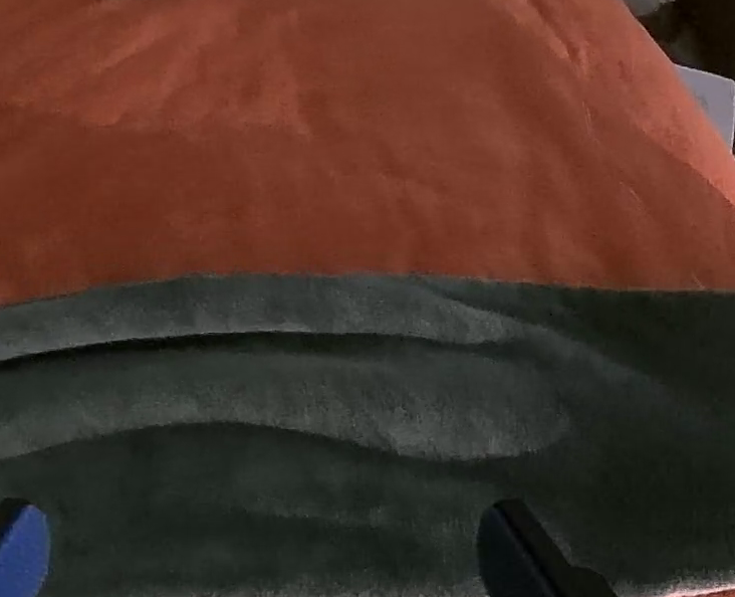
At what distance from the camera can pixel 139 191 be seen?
454mm

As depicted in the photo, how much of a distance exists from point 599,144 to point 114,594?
1.544ft

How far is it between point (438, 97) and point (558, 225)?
161 mm

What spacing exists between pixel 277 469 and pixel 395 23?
1.516 ft

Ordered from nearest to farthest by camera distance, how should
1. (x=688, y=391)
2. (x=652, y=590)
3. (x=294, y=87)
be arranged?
1. (x=652, y=590)
2. (x=688, y=391)
3. (x=294, y=87)

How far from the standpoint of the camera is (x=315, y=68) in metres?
0.537

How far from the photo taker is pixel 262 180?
0.458m

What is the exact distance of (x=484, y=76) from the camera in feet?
1.728

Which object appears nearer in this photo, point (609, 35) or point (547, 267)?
point (547, 267)

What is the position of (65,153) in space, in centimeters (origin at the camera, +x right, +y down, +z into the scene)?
(-25.8, -13.1, 48.3)

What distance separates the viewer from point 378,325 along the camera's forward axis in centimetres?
33.6

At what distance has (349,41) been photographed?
56.0 centimetres

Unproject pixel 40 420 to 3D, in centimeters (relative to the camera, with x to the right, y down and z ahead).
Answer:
(-18.2, 6.8, 30.8)

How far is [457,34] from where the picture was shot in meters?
0.565

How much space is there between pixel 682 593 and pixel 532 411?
0.421ft

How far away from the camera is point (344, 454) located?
0.997ft

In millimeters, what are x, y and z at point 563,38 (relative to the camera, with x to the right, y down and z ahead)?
(204, -258, 560)

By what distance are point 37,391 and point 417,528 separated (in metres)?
0.224

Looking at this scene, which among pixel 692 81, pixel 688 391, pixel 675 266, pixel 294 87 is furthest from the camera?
pixel 692 81

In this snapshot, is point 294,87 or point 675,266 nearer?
point 675,266

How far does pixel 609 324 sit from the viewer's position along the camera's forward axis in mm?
349

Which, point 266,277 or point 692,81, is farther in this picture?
point 692,81

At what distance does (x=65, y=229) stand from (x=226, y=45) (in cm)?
25.4
